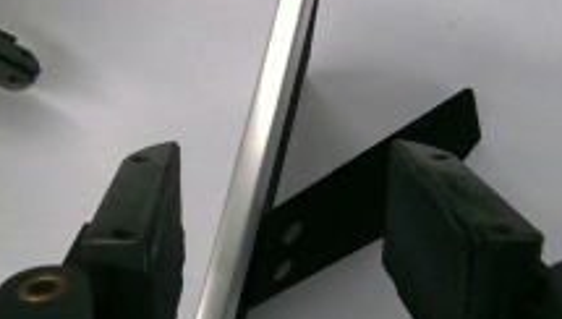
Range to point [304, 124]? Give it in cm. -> Estimated at 29.5 cm.
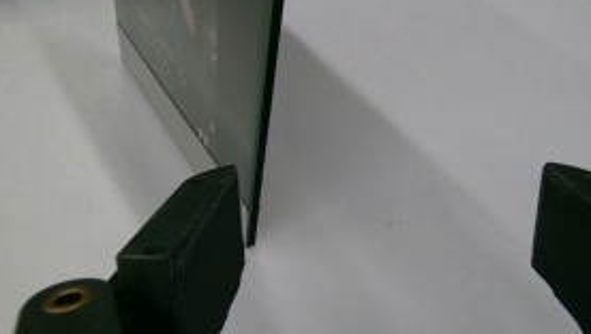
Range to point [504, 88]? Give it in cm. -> Estimated at 27.4 cm.
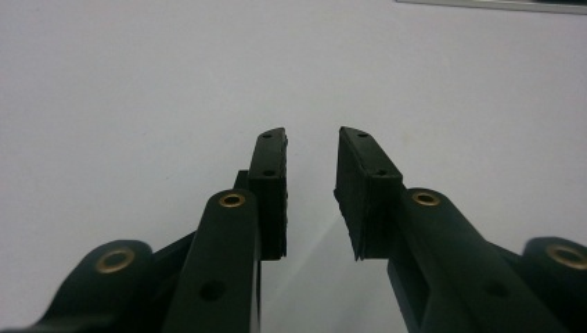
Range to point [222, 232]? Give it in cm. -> Estimated at 6.3 cm.
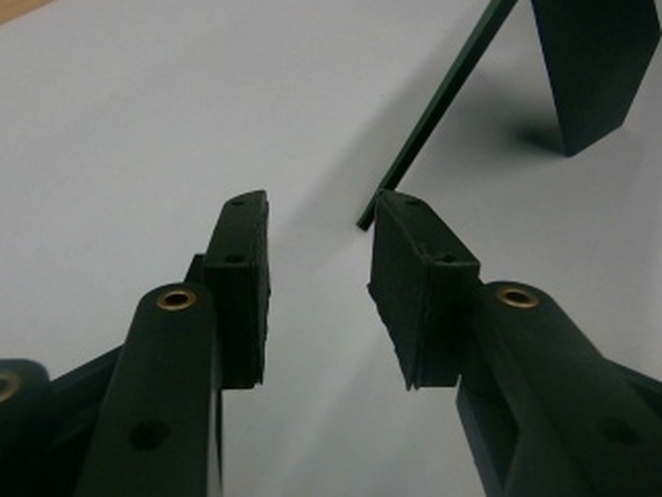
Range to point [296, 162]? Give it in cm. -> Estimated at 22.0 cm.
